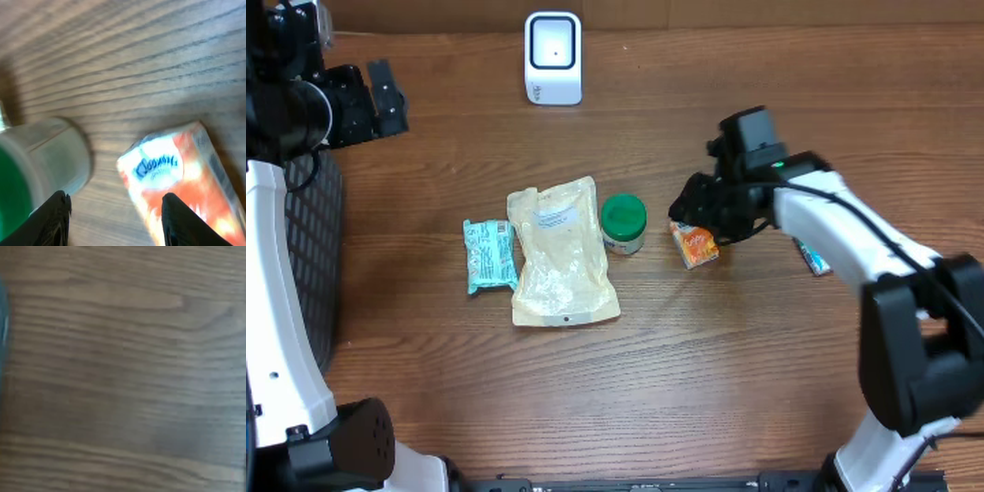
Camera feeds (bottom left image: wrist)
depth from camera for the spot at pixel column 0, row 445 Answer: Estimated at 43.8 centimeters.
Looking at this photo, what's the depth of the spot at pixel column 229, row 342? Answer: Roughly 42.5 centimeters from the viewpoint.
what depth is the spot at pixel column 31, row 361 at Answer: Somewhere near 44.2 centimeters.
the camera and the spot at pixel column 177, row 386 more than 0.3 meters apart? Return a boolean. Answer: true
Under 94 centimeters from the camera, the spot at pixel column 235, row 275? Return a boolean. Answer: true
